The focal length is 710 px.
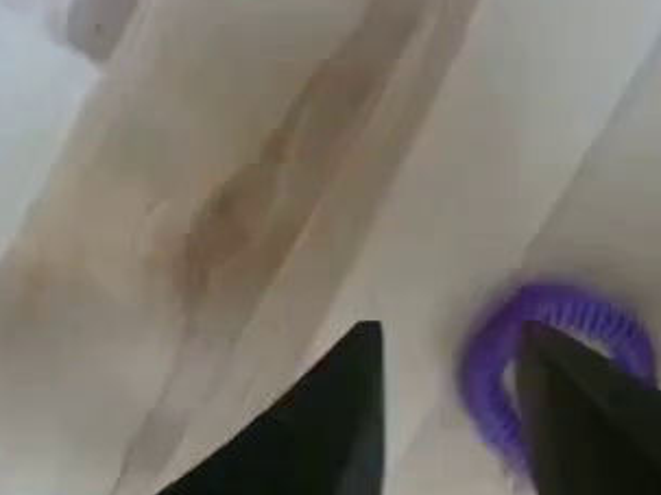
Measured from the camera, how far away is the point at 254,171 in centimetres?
13.3

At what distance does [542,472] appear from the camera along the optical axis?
0.300 feet

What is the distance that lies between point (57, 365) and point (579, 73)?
11.5 cm

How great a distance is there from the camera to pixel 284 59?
129 mm

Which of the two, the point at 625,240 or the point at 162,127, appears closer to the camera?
the point at 162,127

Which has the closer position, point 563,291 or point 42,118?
point 42,118

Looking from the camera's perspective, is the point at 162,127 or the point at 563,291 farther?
the point at 563,291

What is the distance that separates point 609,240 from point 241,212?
0.08 m

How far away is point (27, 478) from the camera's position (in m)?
0.14

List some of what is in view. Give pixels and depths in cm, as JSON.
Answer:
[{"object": "purple spring keychain", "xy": [489, 367], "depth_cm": 14.9}]

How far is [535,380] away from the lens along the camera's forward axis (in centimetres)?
9.3

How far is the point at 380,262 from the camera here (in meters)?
0.14

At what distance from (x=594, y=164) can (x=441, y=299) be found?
43mm

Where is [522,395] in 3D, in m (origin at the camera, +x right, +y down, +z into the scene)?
(0.028, 0.021, 0.100)

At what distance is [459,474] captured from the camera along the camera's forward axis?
15.8 cm

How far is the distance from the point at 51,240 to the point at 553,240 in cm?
9.8

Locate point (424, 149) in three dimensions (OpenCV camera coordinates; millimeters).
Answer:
(18, -19, 138)

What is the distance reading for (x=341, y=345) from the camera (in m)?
0.10
